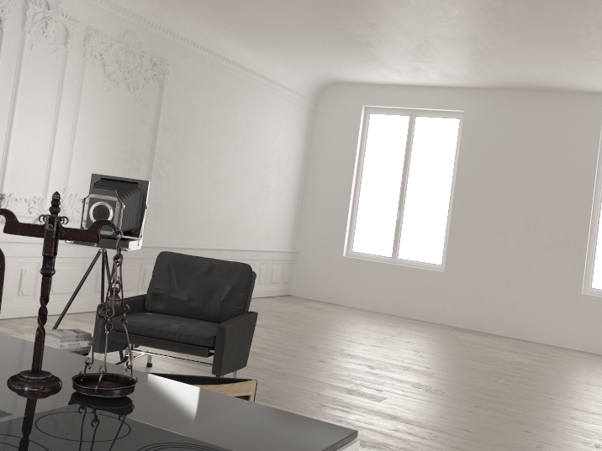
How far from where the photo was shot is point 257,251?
11.9 meters

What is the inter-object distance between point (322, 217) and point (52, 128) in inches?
249

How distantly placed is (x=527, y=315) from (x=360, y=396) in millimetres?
6126

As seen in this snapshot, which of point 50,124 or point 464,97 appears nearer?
point 50,124

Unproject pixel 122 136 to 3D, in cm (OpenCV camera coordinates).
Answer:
(-208, -103, 850)

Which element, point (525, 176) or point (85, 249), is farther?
point (525, 176)

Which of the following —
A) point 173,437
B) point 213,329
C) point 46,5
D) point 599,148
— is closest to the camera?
point 173,437

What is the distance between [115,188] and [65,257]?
2131 mm

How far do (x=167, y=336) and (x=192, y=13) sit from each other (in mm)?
5256

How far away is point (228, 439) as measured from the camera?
1643mm

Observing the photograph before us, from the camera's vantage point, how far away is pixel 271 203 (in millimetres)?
12141

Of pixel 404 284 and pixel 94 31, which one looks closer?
pixel 94 31

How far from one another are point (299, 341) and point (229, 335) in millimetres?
3347

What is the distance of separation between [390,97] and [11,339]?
35.7 feet

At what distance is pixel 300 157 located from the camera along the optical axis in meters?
12.9

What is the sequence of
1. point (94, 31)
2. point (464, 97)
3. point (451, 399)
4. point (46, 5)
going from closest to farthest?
1. point (451, 399)
2. point (46, 5)
3. point (94, 31)
4. point (464, 97)

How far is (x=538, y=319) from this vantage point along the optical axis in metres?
11.5

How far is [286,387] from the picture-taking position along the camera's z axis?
6.12m

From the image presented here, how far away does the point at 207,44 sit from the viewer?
978cm

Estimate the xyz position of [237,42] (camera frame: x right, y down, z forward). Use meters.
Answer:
(-0.89, -2.56, 10.25)

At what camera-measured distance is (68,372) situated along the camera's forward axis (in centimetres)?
201

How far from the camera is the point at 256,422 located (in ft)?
5.94

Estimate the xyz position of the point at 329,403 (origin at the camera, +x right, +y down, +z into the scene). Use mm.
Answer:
(212, 1363, 5803)
